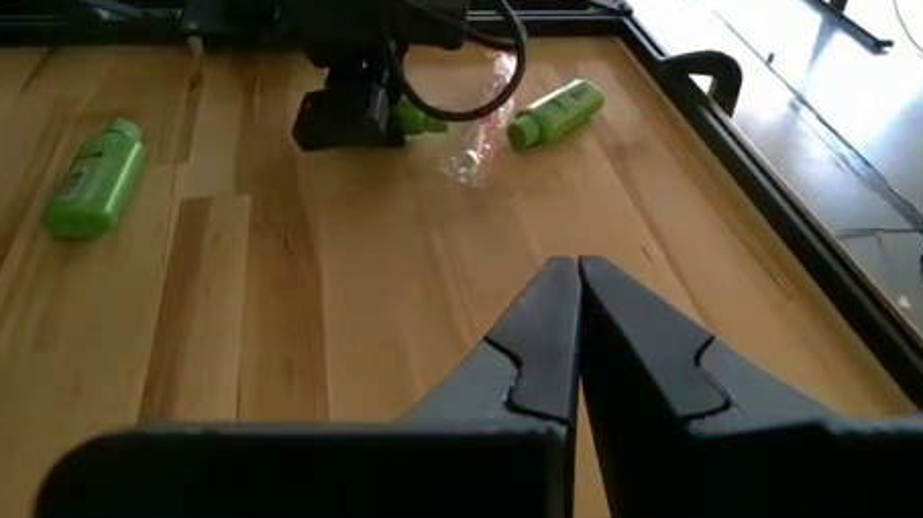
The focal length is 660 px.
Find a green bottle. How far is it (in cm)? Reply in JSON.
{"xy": [86, 206], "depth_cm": 38.9}
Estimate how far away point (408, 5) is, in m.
0.426
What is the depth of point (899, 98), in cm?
257.4
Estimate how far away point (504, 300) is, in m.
0.401
